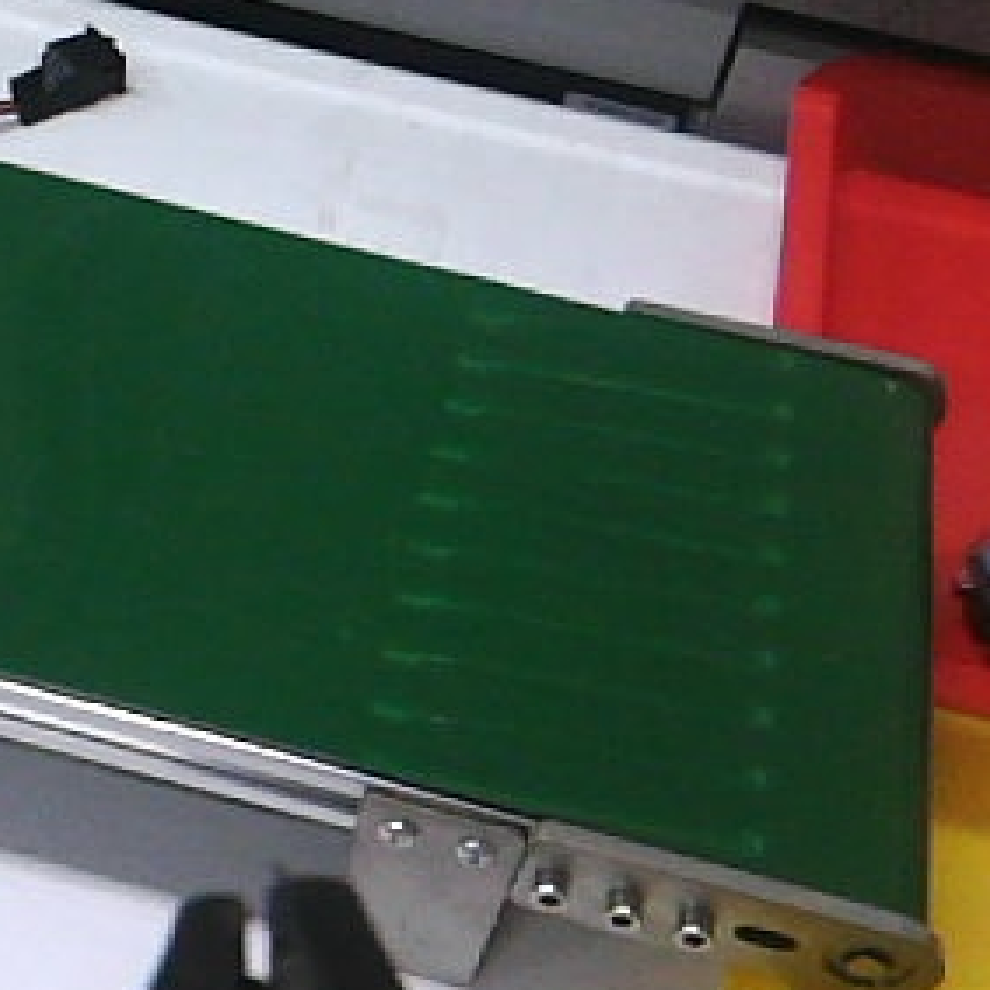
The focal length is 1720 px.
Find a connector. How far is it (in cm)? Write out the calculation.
Pixel: (78, 68)
Edges: (14, 94), (119, 55)
Span in pixels = √((119 − 14)² + (94 − 55)²) = 112 px
Real span ≈ 3.7 cm
Distance = focal length × real span / span in pixels = 1720 × 3.7 / 112 = 56.8 cm
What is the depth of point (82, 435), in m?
0.386
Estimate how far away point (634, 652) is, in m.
0.362
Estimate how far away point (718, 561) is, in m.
0.379
